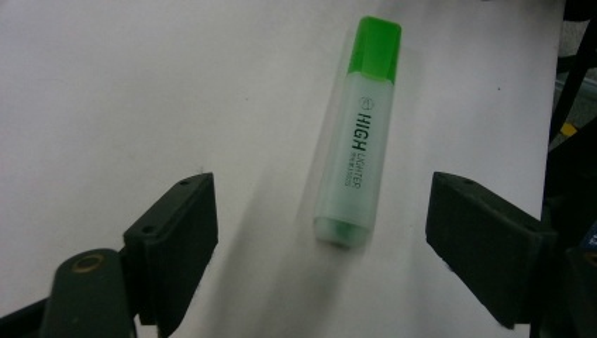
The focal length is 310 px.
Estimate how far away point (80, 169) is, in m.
0.13
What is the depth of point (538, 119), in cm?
16.9
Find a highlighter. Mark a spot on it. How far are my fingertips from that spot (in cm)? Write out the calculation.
Where the fingertips would meet: at (324, 189), depth ≈ 11.4 cm
Highlighter: at (351, 180), depth ≈ 12.9 cm
Ahead = object depth − fingertip depth = 12.9 − 11.4 = 1.5 cm
Right of the fingertips ≈ 1.3 cm
Down from the fingertips ≈ -0.3 cm
Distance = √(ahead² + right² + down²) = √(1.5² + 1.3² + (-0.3)²) = 2.0 cm
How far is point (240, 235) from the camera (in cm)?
13.0
